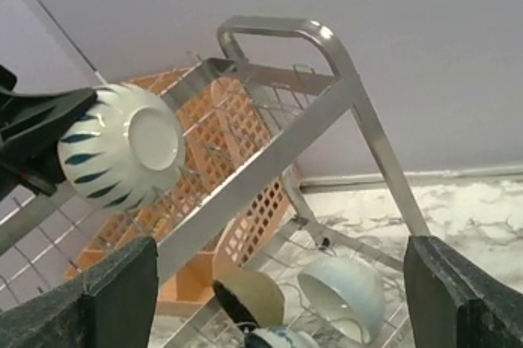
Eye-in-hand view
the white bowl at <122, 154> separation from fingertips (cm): 35
